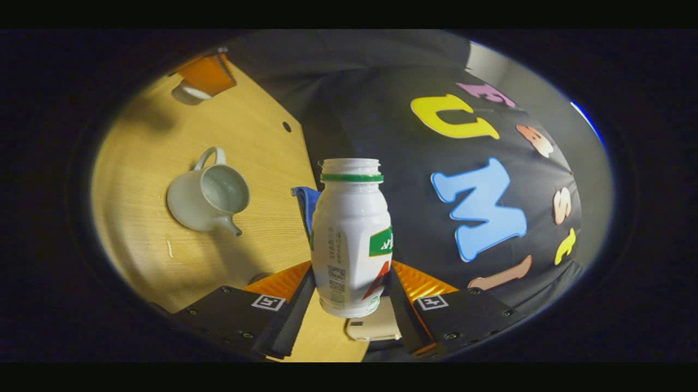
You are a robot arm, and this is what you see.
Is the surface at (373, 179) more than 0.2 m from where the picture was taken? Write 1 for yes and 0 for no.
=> 0
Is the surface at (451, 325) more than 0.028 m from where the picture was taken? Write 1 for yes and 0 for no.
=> 1
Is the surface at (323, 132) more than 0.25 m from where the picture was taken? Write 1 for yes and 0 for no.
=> 1
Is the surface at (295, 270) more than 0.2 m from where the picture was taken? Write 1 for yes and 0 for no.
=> 0
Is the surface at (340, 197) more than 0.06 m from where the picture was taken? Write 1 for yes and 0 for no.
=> 1
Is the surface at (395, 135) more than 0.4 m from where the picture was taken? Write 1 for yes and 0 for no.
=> 1
